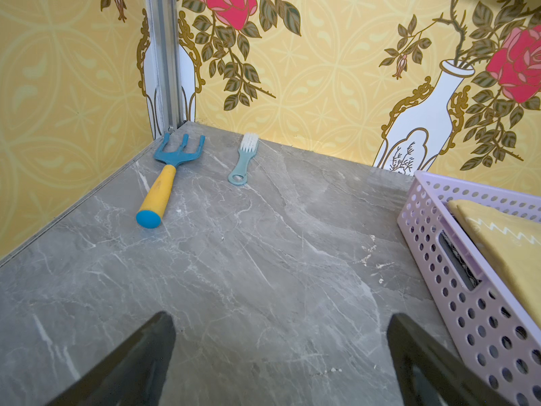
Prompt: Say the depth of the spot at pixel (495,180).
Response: 50.7cm

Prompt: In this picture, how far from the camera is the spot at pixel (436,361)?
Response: 6.7cm

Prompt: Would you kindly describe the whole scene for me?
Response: A grey marbled surface holds a toy-like garden fork with a yellow handle and blue prongs, next to a smaller pale blue fork. On the right is a light purple perforated basket with something yellow inside. The walls behind are covered in yellow wallpaper with white vases, red flowers and leafy stems.

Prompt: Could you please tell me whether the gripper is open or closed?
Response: The gripper is open, with a wide gap between its two dark fingers.

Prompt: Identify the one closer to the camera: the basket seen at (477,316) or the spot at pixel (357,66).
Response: the basket seen at (477,316)

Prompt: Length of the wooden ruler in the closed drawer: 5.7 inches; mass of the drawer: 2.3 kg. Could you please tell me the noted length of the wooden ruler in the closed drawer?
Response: 5.7 inches

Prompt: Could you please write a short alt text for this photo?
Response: Two fork-shaped tools and a light purple basket on a grey marbled surface against yellow floral wallpaper.

